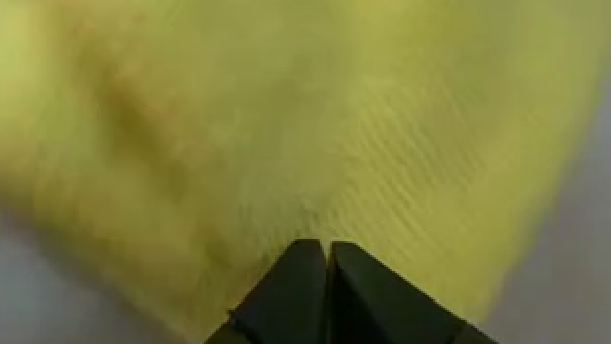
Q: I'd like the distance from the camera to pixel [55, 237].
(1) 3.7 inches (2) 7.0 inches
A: 1
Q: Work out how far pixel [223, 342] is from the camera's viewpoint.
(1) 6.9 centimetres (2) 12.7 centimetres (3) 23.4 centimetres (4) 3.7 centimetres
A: 1
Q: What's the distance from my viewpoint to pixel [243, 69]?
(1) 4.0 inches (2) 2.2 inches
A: 1
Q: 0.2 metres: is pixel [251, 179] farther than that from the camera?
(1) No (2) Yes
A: 1
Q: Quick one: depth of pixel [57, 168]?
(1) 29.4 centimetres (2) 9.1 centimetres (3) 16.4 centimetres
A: 2
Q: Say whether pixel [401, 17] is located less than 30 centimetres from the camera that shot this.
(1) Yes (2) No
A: 1
